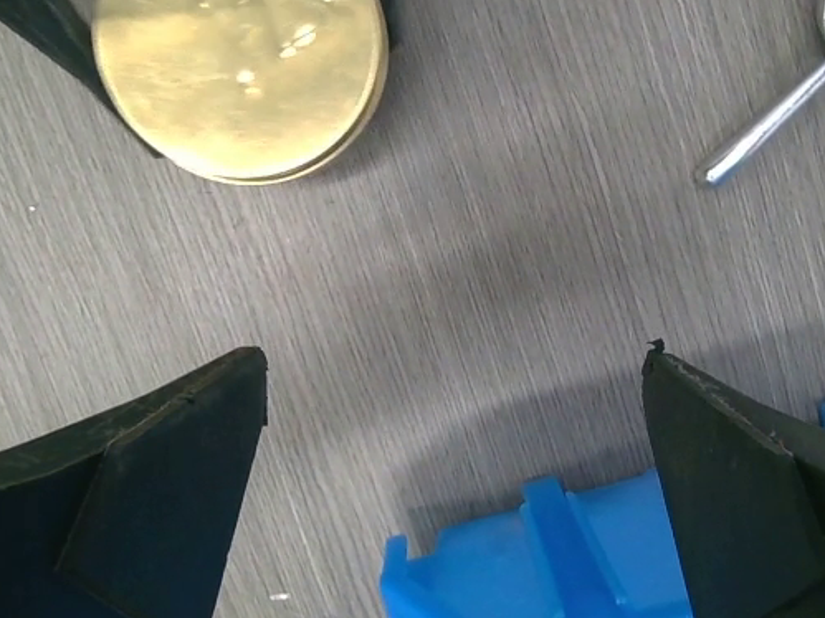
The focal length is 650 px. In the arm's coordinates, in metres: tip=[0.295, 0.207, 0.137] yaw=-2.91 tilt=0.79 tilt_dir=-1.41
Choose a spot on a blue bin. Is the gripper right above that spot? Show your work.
Blue bin: at (561, 590)
Spot straight below the gripper: (436, 308)
Offset right in the image ≈ 0.034 m
Offset up in the image ≈ -0.076 m
Image right, in the arm's axes = (cos(yaw), sin(yaw)) = (cos(-2.91), sin(-2.91)) = (-0.973, -0.230)
Image up, in the arm's axes = (-sin(yaw), cos(yaw)) = (0.230, -0.973)
Move = offset right × image right + offset up × image up = 0.034 × (-0.973, -0.230) + (-0.076) × (0.230, -0.973) = (-0.051, 0.066) m
Goal = tip + move = (0.295, 0.207) + (-0.051, 0.066) = (0.244, 0.273) m
Distance to move = √((-0.051)² + 0.066²) = 0.083 m
Lined up (within 0.02 m)? 0.083 ≥ 0.02, so no
